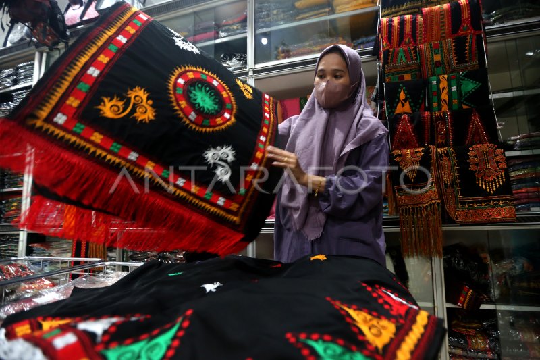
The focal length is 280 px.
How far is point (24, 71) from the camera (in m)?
2.816
